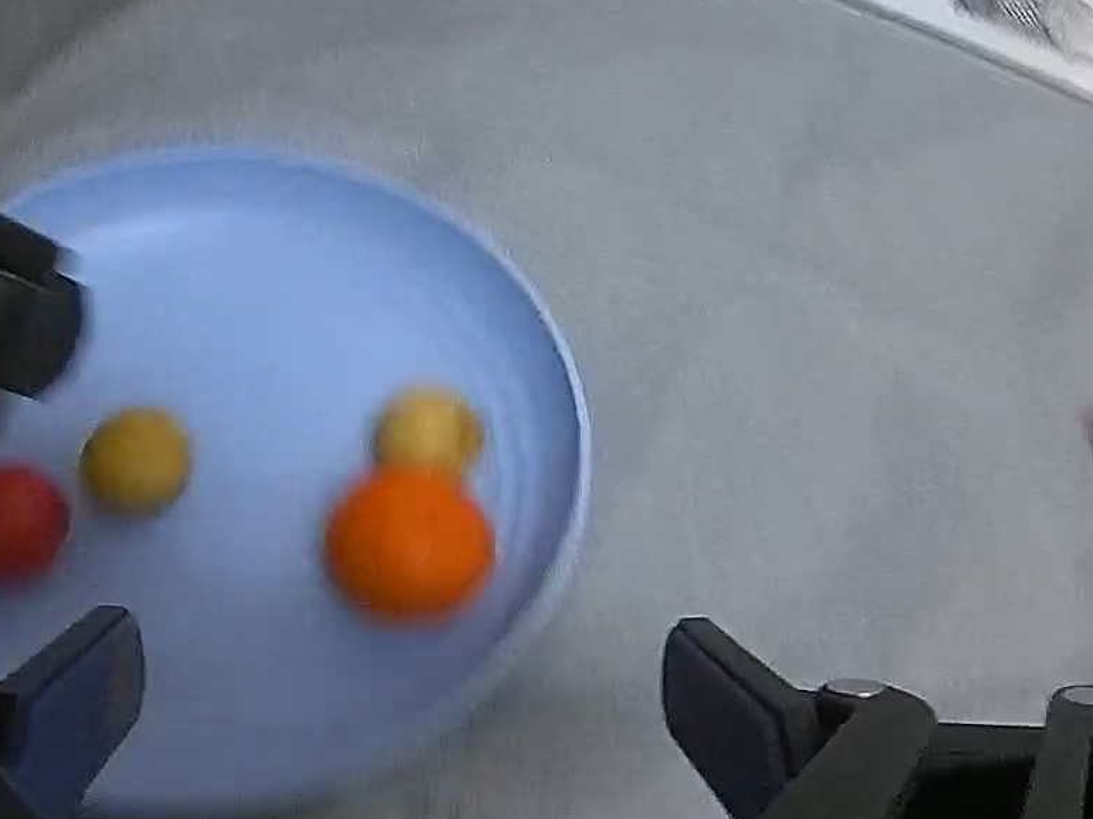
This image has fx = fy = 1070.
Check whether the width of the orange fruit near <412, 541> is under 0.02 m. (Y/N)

N.

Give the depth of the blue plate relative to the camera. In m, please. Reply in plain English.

The depth is 0.299 m.

